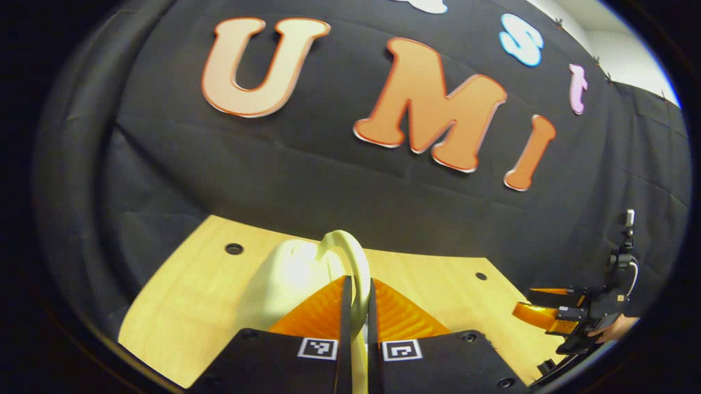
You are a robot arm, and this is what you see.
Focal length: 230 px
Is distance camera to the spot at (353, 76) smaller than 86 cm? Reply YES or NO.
YES
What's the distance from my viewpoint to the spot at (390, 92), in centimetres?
47.5
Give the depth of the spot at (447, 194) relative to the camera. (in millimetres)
640
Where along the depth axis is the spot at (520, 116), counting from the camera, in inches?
19.9
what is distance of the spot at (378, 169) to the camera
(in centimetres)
58.8
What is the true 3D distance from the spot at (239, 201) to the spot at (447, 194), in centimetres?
64.5
